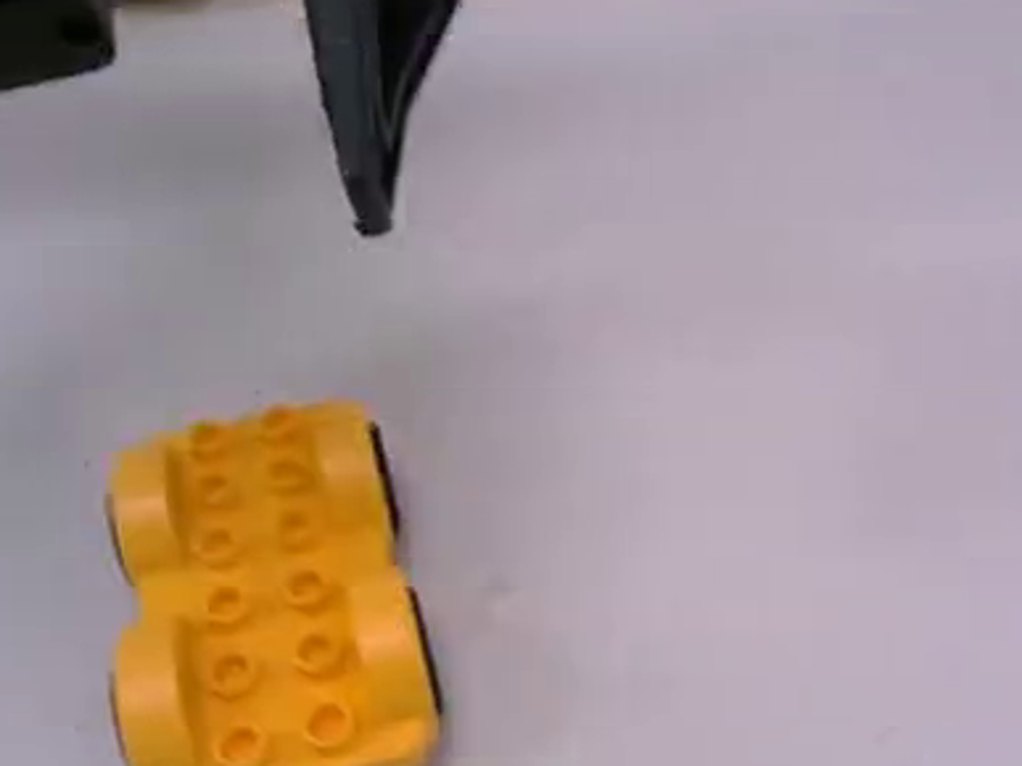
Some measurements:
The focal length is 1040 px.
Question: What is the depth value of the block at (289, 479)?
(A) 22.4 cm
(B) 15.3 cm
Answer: A

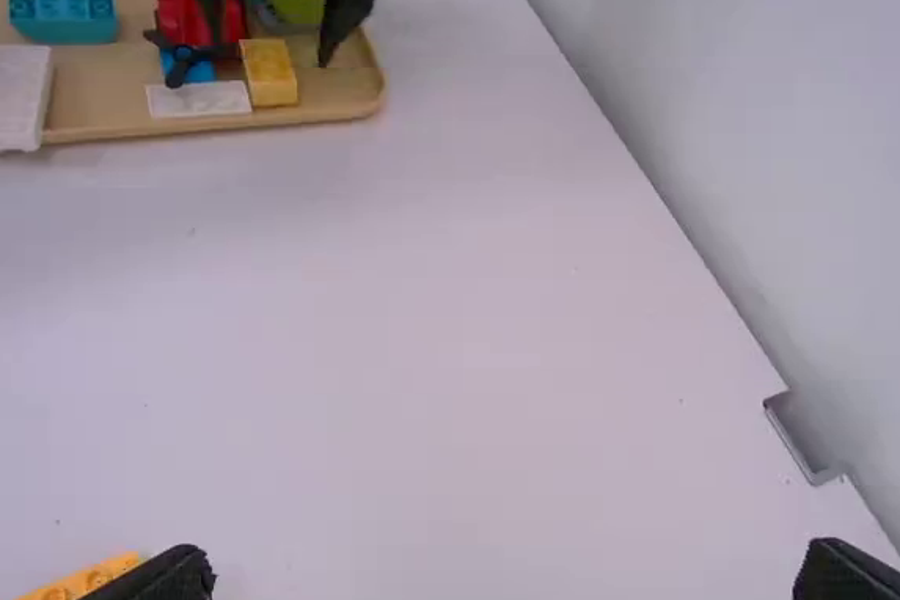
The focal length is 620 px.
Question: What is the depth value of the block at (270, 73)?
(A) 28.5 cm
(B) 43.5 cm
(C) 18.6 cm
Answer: B

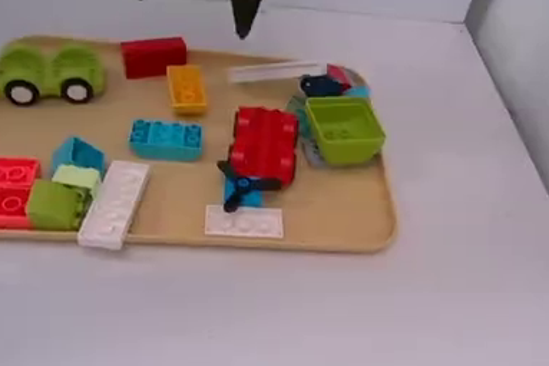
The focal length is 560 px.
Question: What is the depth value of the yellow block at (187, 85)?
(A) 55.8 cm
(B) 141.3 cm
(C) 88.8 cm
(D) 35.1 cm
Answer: A

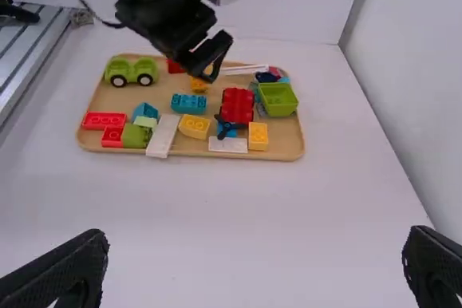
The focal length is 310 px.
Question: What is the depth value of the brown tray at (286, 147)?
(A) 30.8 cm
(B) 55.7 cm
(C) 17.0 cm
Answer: B

